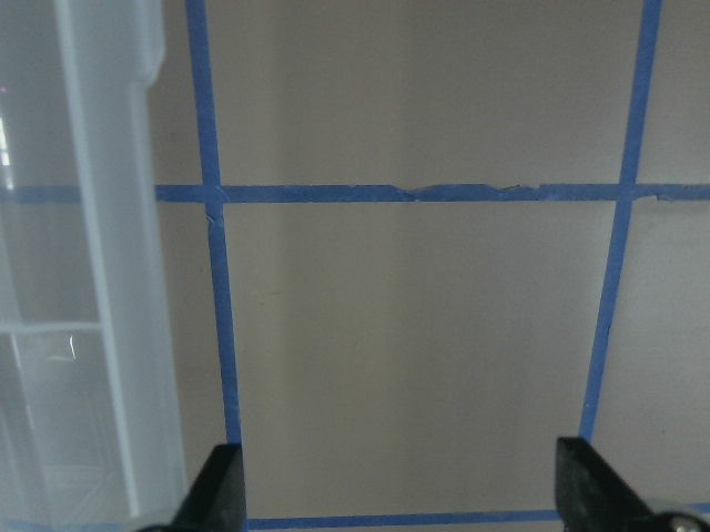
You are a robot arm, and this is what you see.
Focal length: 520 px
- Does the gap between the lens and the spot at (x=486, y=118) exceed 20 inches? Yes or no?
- No
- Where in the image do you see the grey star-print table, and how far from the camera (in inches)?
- I can't find the grey star-print table in this picture.
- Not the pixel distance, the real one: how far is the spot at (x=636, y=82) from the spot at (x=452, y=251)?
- Roughly 5.4 inches
